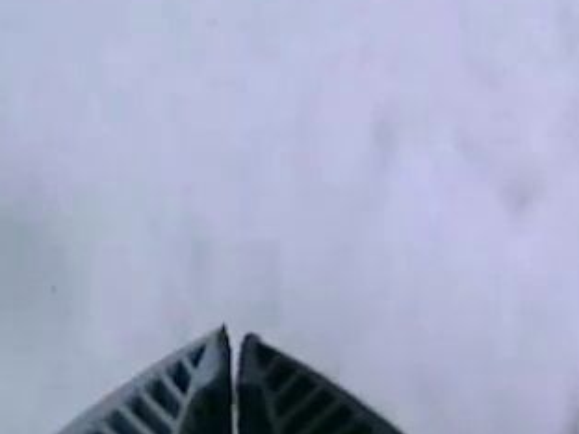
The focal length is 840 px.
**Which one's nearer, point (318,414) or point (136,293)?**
point (318,414)

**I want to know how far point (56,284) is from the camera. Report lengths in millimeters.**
about 168 mm

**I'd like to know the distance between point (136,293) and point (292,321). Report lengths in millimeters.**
about 33 mm

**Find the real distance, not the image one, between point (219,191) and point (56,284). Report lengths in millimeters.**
about 38 mm

